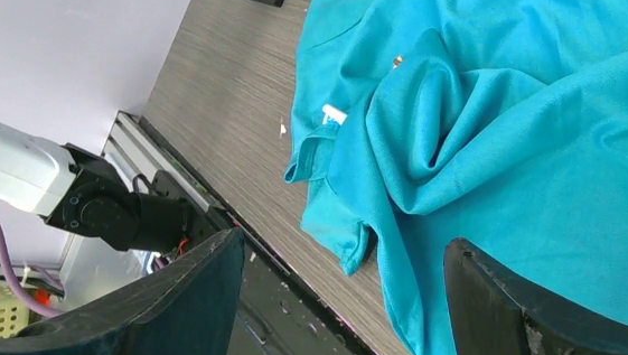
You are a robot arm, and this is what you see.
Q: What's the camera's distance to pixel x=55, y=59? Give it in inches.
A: 27
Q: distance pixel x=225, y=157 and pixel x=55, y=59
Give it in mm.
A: 327
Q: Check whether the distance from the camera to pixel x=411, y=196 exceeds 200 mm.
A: Yes
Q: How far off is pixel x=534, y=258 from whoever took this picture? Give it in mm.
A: 281
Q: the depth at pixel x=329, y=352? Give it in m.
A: 0.38
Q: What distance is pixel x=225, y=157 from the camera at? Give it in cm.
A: 55
